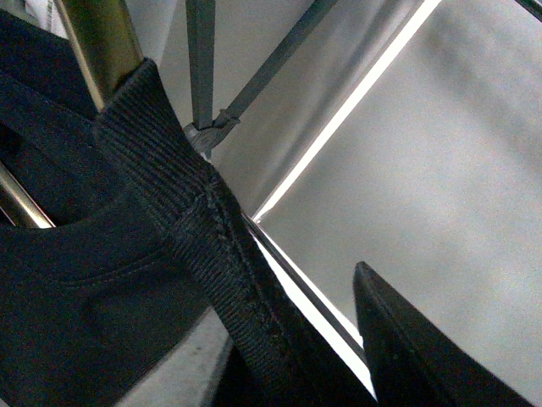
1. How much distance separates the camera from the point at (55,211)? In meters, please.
About 0.128 m from the camera.
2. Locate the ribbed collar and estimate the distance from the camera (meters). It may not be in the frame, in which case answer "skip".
(170,195), 0.061 m
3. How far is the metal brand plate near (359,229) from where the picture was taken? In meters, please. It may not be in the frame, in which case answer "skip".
skip
